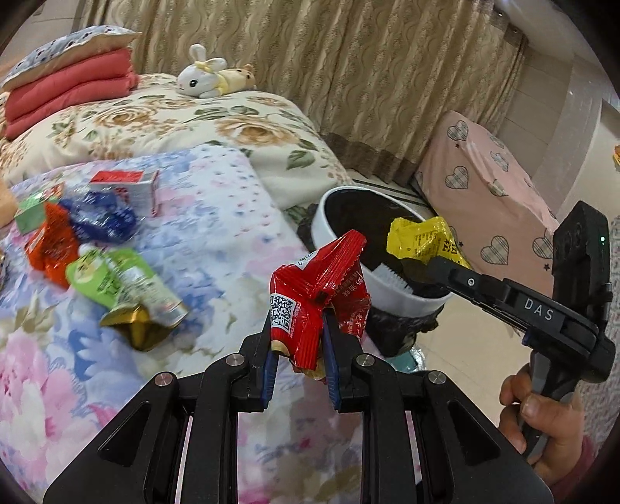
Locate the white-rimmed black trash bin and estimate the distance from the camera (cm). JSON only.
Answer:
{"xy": [337, 197], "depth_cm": 30.9}

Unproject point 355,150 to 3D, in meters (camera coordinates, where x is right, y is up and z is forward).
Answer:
(0.419, 0.774, 1.619)

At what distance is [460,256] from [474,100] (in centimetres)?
220.5

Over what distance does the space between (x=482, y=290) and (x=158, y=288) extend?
23.4 cm

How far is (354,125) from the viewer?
1.47 metres

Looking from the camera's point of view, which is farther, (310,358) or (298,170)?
(298,170)

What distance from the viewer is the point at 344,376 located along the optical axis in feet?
0.24

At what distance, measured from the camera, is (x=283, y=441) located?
123mm

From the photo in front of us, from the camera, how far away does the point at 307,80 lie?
1.21m

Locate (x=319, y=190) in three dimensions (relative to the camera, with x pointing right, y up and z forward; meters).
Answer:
(0.043, 0.131, 0.474)

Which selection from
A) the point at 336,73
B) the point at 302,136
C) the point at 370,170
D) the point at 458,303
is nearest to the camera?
the point at 302,136

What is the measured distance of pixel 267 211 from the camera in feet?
0.96

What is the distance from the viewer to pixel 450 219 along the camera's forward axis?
142.5 centimetres

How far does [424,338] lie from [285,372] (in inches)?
34.06

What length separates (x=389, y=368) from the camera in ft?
0.23

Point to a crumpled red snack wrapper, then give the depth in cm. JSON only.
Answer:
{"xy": [313, 287], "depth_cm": 10.8}

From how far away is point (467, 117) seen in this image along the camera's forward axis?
142.2 cm

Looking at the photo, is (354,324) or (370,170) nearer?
(354,324)

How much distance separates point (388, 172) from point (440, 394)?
194.9 centimetres
